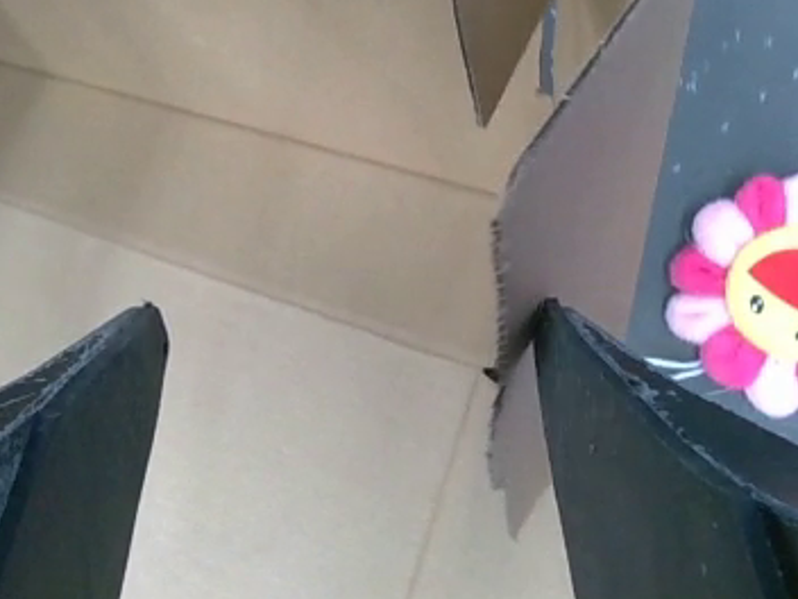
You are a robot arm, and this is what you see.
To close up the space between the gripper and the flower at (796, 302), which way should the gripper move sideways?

right

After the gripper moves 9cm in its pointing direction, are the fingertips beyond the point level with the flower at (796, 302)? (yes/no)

Yes

